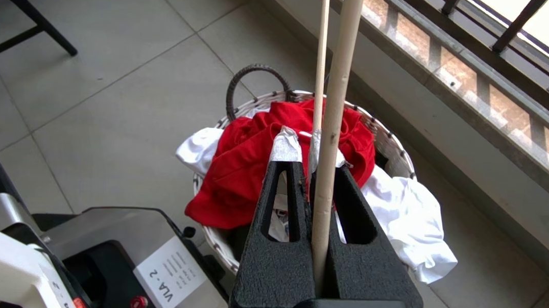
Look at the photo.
Compute the depth of pixel column 184, row 91 in camera coordinates. -> about 103.1 cm
Which of these is closer to the viewer: pixel column 99, row 50 or pixel column 481, row 162? -> pixel column 481, row 162
Say the depth of pixel column 99, row 204. -> about 90.0 cm
Tell me how far into the scene pixel column 97, row 190 sits, measured from the camera. -> about 91.8 cm
Pixel column 223, row 99 is it farther from camera than pixel column 471, row 32? -> yes
How far from pixel column 184, row 91 is pixel column 471, row 32? -> about 77.1 cm
